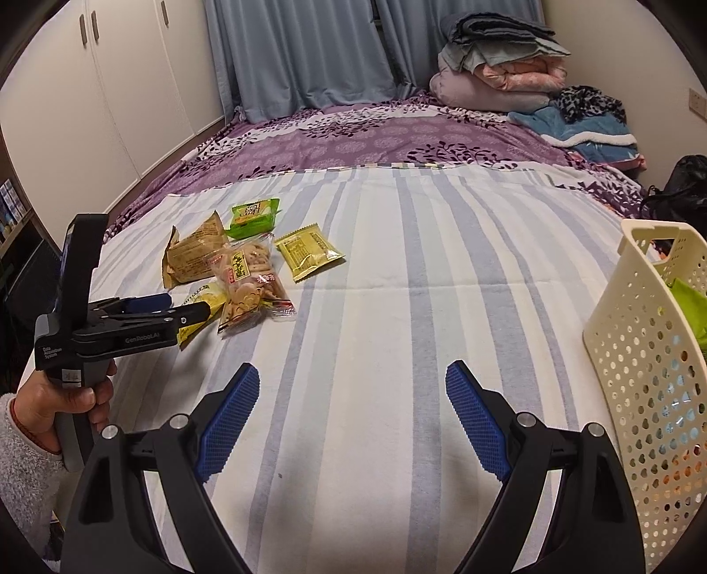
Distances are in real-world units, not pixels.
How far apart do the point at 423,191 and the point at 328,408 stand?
33.3 cm

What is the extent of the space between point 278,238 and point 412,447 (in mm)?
257

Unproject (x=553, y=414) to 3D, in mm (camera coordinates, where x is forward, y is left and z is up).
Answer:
(135, -139, -85)

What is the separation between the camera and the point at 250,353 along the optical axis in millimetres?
213

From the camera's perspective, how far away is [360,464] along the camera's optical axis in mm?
142

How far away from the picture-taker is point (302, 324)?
0.23m

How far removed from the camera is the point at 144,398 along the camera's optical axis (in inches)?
7.44

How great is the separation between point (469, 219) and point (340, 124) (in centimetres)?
86.8

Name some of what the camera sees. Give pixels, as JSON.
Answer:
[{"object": "basket", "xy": [641, 375]}]

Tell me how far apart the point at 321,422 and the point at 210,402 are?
0.10 meters

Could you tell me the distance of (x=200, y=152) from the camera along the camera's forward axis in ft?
3.33

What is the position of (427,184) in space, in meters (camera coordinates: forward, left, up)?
(0.402, -0.121, 0.170)

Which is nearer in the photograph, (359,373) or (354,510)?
(354,510)

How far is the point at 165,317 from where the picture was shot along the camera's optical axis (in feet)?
0.53

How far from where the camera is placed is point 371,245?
288 mm

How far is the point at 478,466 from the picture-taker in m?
0.13

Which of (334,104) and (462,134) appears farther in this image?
(334,104)

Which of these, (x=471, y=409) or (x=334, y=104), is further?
(x=334, y=104)
